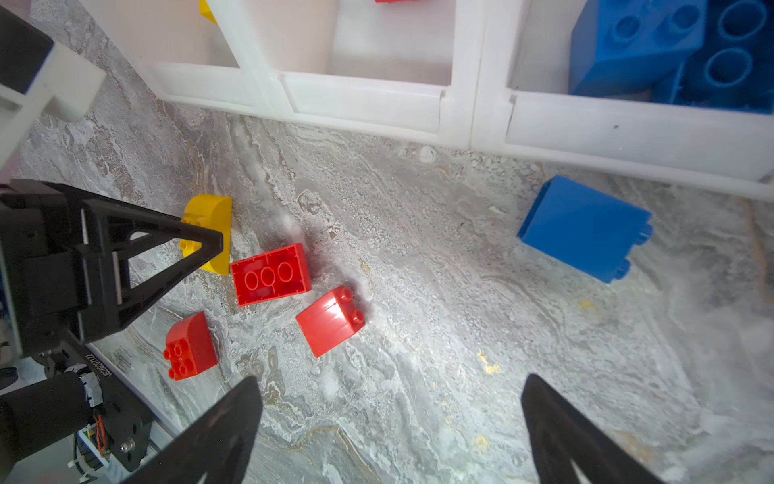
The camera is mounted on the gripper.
Could you figure out which of the red lego near [331, 320] and the blue lego near [581, 226] is farther away? Answer: red lego
How far is it from the red lego near [331, 320] over to the blue lego near [581, 226] in inches? Answer: 6
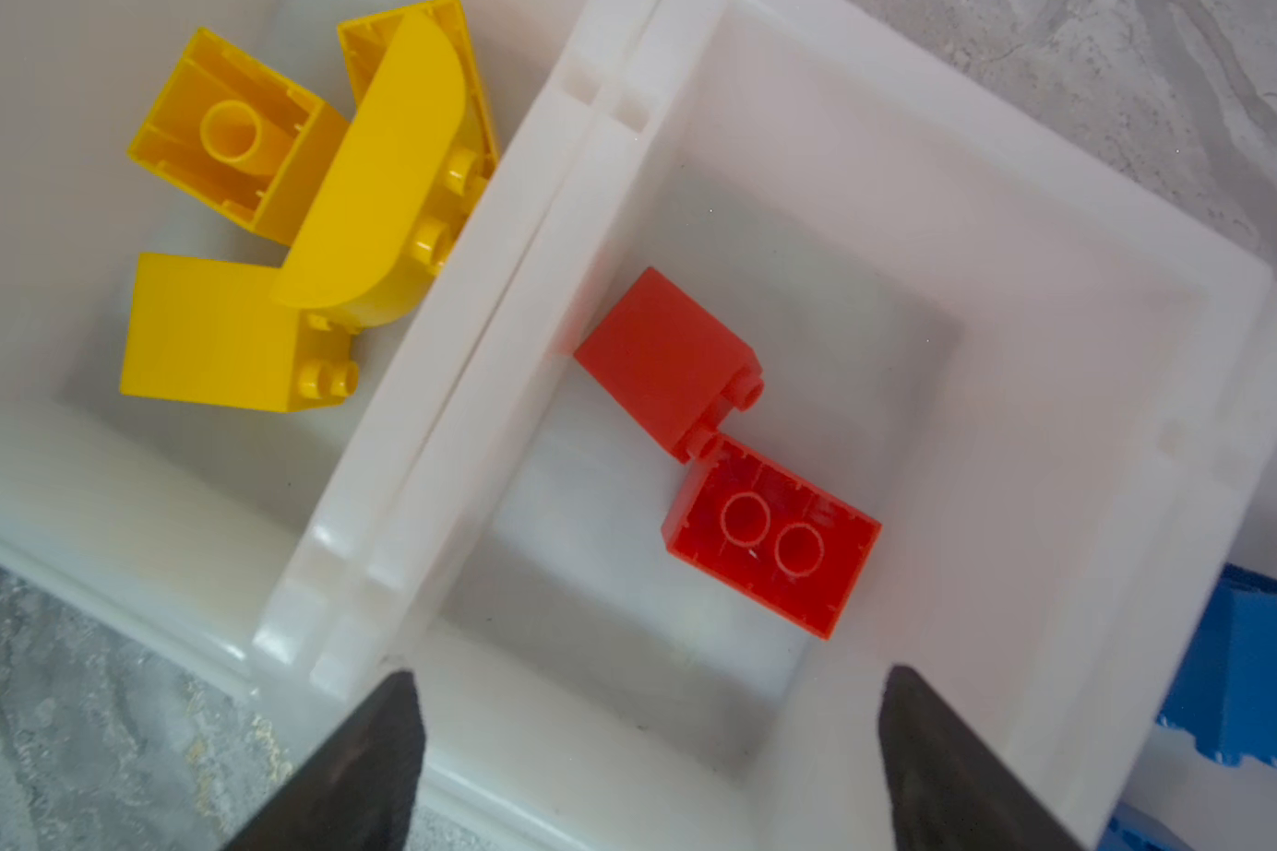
How far is it from the red lego near [754, 523] over to the blue lego near [1259, 680] in inches? Answer: 5
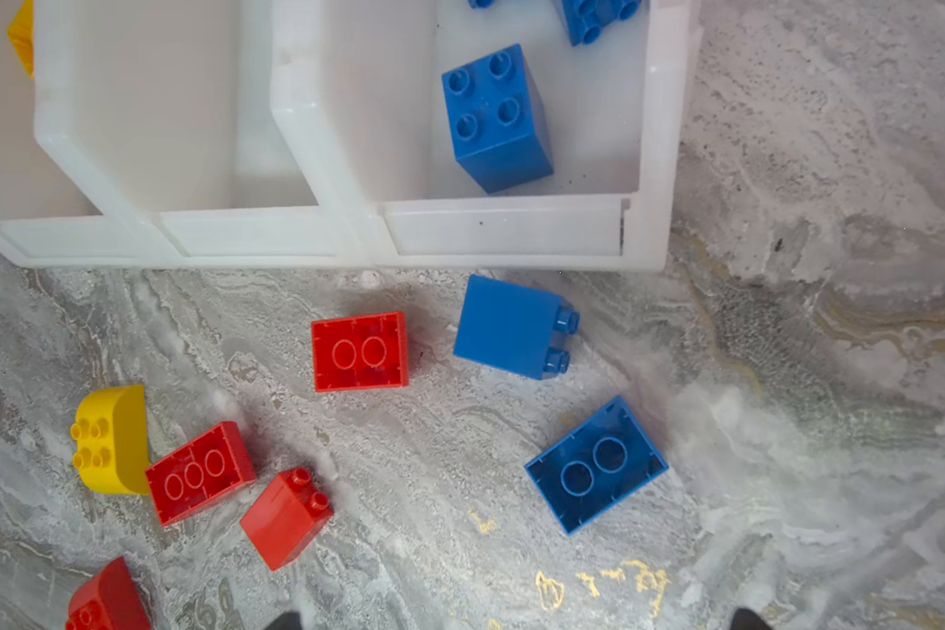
How far is it from the red lego near [206, 469] over to the blue lego near [605, 460] in inches? Answer: 8
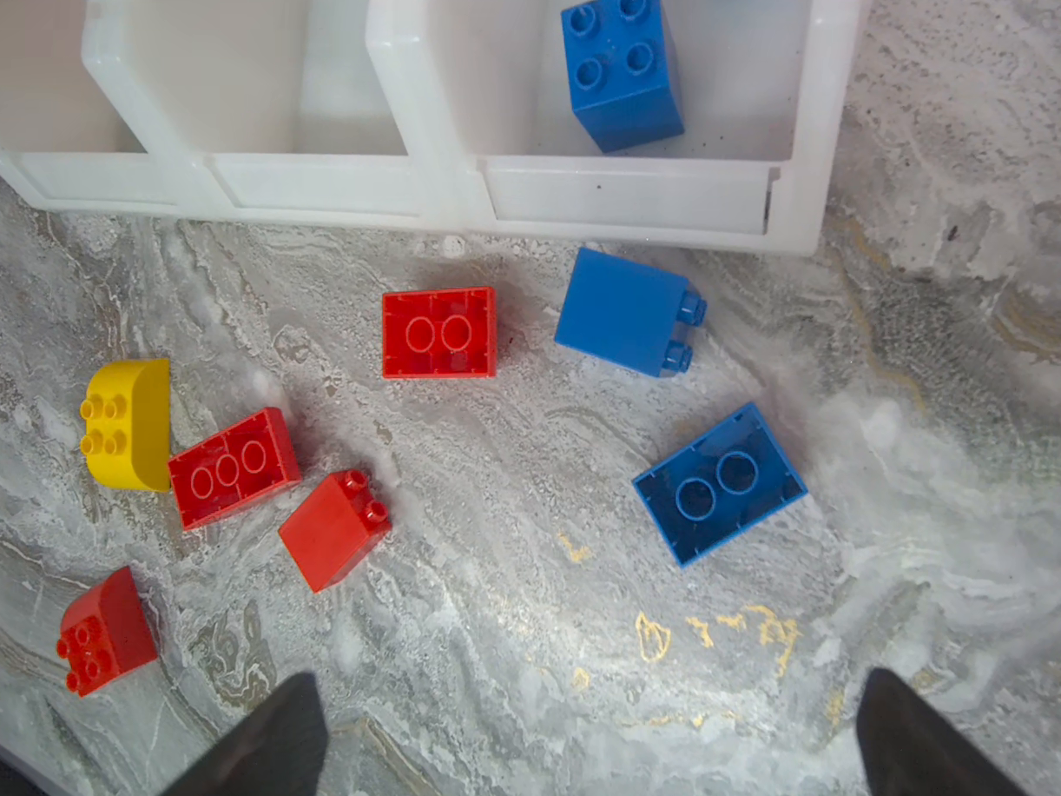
How far is it from the blue brick near [728, 480] over to the red lego near [242, 465] in inches? Answer: 8
